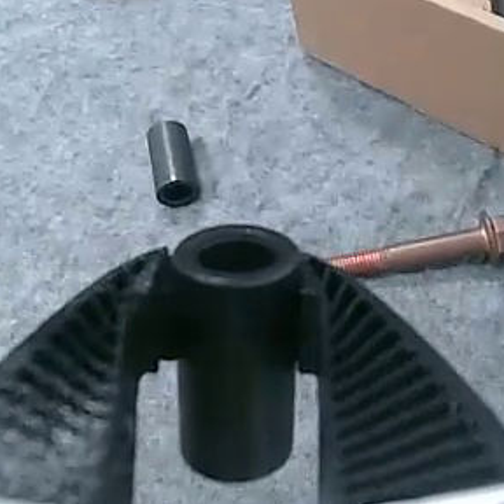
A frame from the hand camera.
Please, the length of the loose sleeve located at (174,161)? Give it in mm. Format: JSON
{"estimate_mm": 36}
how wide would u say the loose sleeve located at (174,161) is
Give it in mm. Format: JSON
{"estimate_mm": 17}
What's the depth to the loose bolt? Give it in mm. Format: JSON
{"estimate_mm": 282}
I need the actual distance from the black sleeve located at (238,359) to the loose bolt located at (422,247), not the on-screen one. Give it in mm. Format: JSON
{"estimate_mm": 171}
